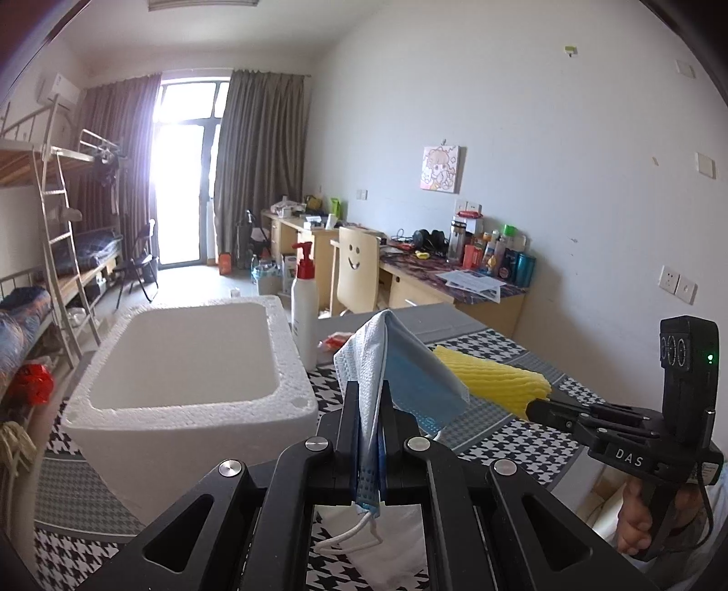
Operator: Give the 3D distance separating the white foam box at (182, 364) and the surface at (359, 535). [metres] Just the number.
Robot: 0.25
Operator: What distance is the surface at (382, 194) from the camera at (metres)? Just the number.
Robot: 2.05
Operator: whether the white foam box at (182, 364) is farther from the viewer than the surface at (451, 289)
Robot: Nope.
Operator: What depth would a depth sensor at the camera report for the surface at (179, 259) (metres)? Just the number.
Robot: 3.15
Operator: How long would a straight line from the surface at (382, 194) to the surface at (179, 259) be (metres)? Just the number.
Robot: 2.90
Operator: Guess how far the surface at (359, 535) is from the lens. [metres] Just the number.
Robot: 0.20
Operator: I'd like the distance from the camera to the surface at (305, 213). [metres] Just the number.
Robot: 2.79
